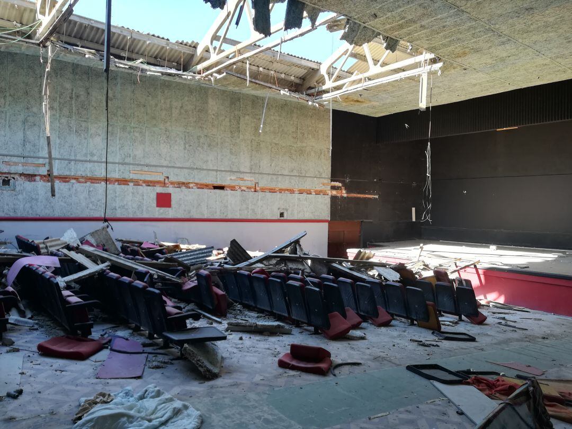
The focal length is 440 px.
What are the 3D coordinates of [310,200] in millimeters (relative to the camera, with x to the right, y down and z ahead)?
(919, -535, 16922)

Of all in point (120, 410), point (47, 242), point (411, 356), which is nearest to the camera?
point (120, 410)

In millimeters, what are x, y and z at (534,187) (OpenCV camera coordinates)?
(9354, -1008, 16734)

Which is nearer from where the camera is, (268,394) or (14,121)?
(268,394)

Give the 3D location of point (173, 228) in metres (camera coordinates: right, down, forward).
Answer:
(-3.52, 0.44, 13.94)

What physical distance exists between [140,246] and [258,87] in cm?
615

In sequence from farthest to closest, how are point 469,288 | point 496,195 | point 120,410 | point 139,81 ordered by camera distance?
point 496,195 → point 139,81 → point 469,288 → point 120,410

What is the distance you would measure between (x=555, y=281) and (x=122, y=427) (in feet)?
33.7

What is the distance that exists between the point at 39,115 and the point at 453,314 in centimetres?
1127

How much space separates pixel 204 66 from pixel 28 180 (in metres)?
5.53

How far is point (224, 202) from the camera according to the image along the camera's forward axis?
1498 centimetres

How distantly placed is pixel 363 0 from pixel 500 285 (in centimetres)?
794

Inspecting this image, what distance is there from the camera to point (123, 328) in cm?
599

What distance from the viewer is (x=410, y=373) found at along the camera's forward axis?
476cm

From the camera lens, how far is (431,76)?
1237cm

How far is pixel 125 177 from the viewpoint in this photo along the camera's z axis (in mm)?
13070

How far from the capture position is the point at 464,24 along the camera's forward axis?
880 cm

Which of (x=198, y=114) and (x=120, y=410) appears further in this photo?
(x=198, y=114)

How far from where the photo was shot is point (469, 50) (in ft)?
33.8

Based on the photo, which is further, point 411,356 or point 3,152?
point 3,152

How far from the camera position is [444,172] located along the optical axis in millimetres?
19844

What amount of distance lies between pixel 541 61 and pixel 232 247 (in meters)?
8.82

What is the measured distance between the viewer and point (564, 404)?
4.02 meters
